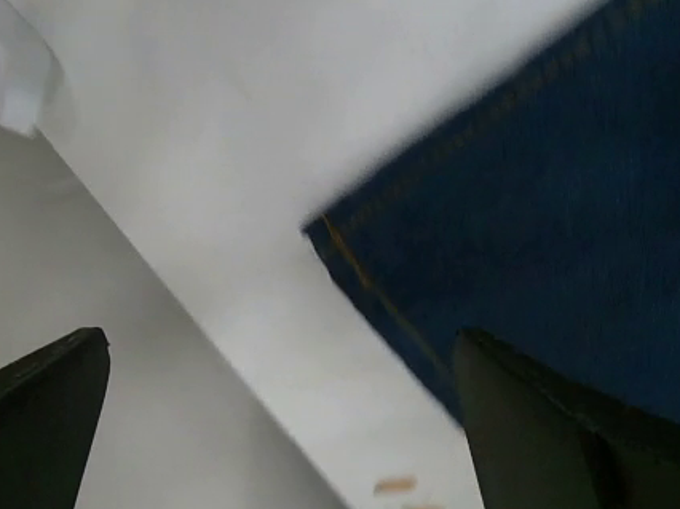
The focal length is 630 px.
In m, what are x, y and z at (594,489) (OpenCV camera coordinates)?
(0.032, 0.029, 0.079)

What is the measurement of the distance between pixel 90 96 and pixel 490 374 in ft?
0.70

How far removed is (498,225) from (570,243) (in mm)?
21

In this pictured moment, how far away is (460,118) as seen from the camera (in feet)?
0.59

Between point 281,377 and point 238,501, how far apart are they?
0.10m

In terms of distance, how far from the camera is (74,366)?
126mm

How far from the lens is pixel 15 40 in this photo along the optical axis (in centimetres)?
24.7

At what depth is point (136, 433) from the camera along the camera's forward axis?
320 millimetres

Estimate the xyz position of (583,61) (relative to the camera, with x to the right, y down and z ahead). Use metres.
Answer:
(0.059, -0.047, 0.156)

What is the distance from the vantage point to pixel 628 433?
83 millimetres

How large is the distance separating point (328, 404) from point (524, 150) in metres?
0.16

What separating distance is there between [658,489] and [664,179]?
0.12 metres

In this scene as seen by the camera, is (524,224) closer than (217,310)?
Yes

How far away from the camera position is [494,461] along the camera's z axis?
119 mm

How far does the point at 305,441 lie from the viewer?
1.041 ft

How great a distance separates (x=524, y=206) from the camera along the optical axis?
0.605 feet

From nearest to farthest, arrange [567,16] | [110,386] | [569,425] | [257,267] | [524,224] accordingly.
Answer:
[569,425] → [567,16] → [524,224] → [257,267] → [110,386]

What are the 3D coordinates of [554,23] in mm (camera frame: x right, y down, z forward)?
(52, -56, 155)

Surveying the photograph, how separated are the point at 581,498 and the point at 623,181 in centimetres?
10.7

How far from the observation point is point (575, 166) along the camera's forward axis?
171 millimetres

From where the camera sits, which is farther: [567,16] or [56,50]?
[56,50]

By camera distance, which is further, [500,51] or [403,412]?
[403,412]

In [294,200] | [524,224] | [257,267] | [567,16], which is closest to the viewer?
[567,16]
